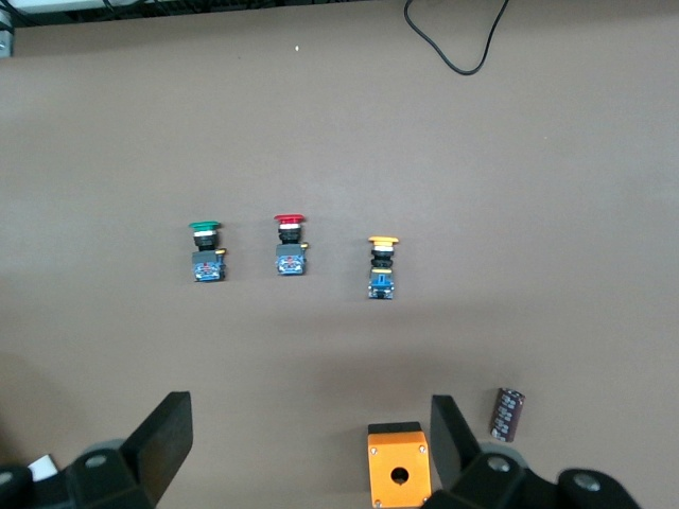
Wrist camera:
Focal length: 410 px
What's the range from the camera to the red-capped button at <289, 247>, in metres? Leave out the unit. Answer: 0.528
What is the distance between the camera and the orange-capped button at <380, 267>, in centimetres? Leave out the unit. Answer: 52.2
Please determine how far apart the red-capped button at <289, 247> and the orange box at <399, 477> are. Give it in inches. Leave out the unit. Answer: 12.5
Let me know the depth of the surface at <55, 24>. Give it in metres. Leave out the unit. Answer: 0.565
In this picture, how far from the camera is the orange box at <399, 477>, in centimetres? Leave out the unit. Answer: 50.3
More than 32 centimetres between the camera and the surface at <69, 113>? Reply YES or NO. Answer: YES
